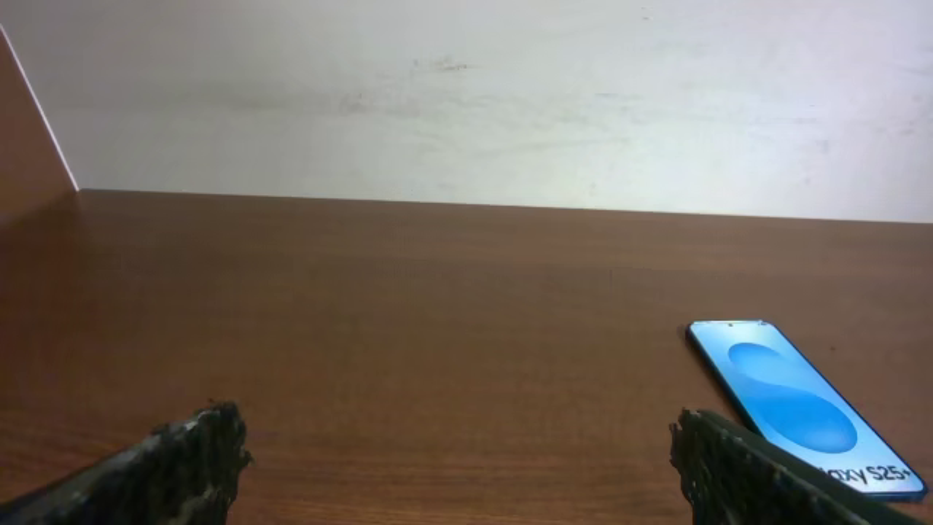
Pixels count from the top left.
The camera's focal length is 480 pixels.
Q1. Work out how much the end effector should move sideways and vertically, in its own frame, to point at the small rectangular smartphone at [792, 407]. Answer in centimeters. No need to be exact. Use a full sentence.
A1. It's 22cm to the right and 16cm down in the gripper's frame.

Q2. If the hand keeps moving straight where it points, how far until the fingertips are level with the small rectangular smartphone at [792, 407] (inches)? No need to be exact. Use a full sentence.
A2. Projected onto the approach axis, the distance from the fingertips to the small rectangular smartphone at [792, 407] comes to 7in.

